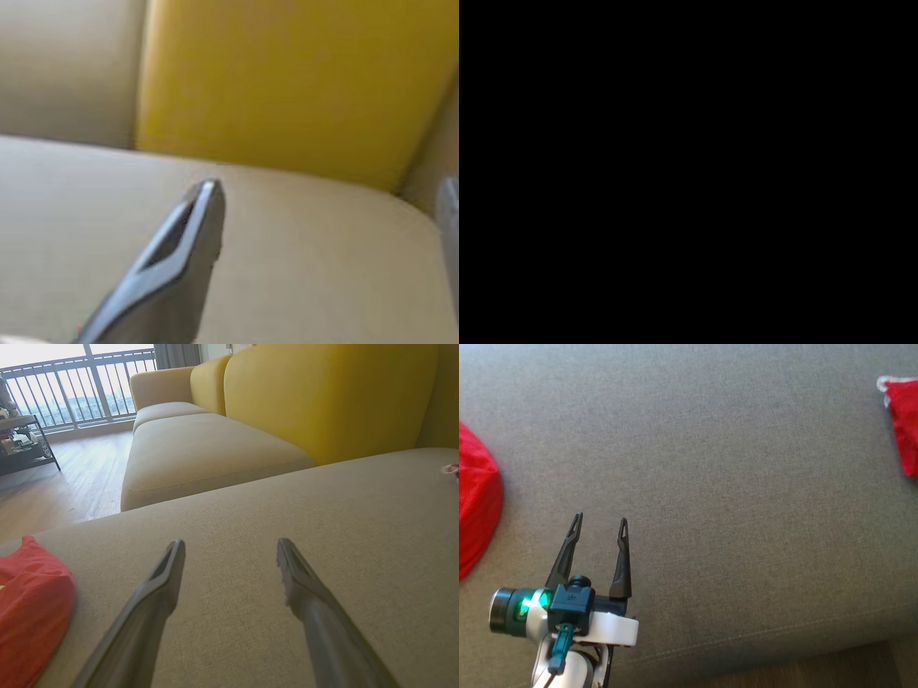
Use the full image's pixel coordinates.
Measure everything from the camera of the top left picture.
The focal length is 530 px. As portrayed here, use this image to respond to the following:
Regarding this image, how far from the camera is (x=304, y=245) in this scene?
0.396m

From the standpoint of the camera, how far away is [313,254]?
38.9cm

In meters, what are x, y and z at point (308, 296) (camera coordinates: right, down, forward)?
(0.052, 0.082, 0.349)

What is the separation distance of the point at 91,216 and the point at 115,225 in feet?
0.058

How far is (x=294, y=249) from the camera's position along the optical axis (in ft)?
1.276

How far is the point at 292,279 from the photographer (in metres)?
0.361

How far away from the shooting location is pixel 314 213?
17.14 inches

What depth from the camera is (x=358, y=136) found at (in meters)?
0.537

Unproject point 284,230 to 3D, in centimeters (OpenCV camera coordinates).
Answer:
(4.2, 4.4, 40.8)

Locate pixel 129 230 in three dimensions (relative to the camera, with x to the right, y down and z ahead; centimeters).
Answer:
(-6.4, 3.9, 37.1)

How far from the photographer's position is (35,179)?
1.315 ft

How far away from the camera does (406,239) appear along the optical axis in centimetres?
43.1

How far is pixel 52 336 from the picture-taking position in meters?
0.290

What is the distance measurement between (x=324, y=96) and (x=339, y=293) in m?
0.233
